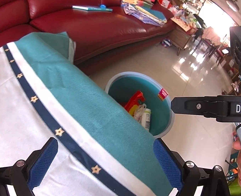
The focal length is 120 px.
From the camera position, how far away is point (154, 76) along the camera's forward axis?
115.6 centimetres

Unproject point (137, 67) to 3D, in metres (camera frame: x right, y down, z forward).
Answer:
(0.178, -0.300, 1.148)

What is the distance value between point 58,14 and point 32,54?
2.074ft

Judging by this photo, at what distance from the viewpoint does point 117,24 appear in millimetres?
684

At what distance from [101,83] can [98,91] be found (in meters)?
0.65

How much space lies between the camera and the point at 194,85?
1.40m

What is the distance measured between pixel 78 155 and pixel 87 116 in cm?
7.2

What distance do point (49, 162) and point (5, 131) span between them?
0.17 meters

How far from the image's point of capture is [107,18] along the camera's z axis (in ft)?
2.25

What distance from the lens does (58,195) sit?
11.8 cm

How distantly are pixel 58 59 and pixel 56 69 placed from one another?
1.46 inches

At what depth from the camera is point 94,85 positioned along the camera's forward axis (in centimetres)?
25.4

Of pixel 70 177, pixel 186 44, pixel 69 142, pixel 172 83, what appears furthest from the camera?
pixel 186 44

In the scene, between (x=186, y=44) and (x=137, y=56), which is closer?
(x=137, y=56)

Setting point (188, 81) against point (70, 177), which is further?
point (188, 81)

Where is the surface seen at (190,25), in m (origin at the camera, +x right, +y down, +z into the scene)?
(1.084, -1.085, 1.288)

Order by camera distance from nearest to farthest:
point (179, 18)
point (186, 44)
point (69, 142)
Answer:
point (69, 142) < point (179, 18) < point (186, 44)

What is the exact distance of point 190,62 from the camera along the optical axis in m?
1.84

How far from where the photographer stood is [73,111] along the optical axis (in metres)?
0.21

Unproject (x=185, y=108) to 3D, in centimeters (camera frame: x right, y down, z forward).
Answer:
(7.1, 0.9, 11.5)

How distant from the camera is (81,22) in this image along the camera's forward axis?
566 millimetres

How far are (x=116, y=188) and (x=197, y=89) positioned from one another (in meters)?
1.66

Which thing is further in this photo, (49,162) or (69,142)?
(69,142)
